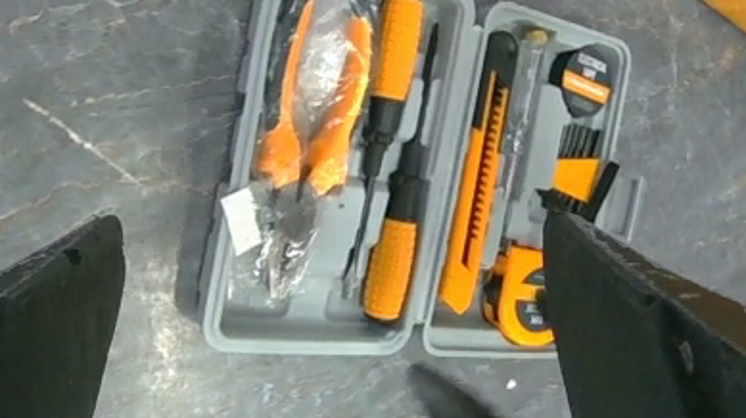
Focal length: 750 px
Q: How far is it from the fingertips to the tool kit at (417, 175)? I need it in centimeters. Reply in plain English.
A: From the fingertips, the distance to the tool kit at (417, 175) comes to 25.7 cm.
